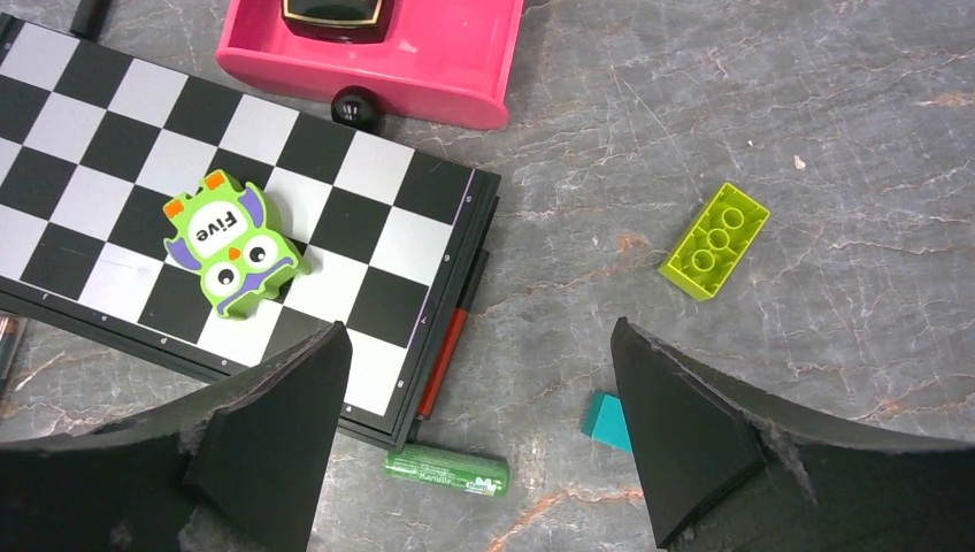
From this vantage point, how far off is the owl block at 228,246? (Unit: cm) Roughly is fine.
25

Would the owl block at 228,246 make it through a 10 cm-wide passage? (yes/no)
yes

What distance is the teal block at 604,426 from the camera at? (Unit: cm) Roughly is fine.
27

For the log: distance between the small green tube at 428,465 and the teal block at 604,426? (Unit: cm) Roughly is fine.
10

